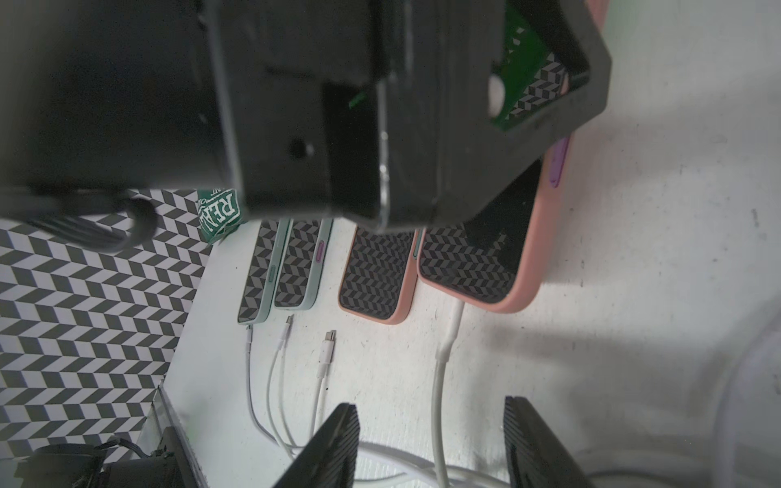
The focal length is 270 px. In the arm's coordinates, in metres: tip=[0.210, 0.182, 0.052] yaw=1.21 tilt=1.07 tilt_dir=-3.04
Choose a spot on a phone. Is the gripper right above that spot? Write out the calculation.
Phone: at (380, 268)
Where the gripper would land: (480, 403)
Error right in the image ≈ -0.056 m
Error up in the image ≈ 0.074 m
Image right, in the arm's axes = (cos(yaw), sin(yaw)) = (cos(1.21), sin(1.21)) = (0.353, 0.936)
Image up, in the arm's axes = (-sin(yaw), cos(yaw)) = (-0.936, 0.353)
Move = error right · image right + error up · image up = -0.056 · (0.353, 0.936) + 0.074 · (-0.936, 0.353) = (-0.089, -0.026) m
Goal = tip + move = (0.210, 0.182) + (-0.089, -0.026) = (0.121, 0.156) m
Distance to move = √((-0.089)² + (-0.026)²) = 0.093 m
Lined up (within 0.02 m)? 0.093 ≥ 0.02, so no
